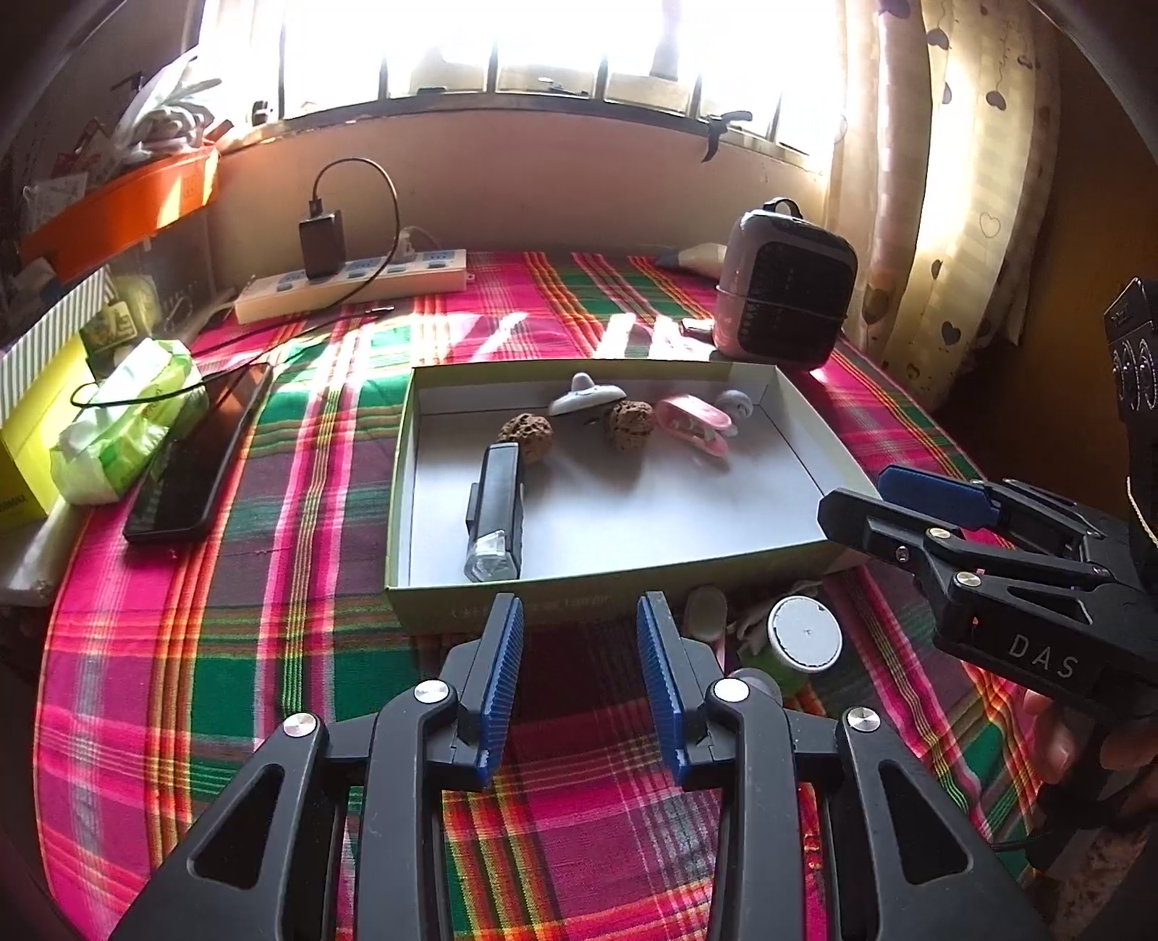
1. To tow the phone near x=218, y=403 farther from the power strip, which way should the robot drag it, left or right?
Left.
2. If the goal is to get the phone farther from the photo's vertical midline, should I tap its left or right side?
Right.
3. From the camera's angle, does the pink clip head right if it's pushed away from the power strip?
Yes.
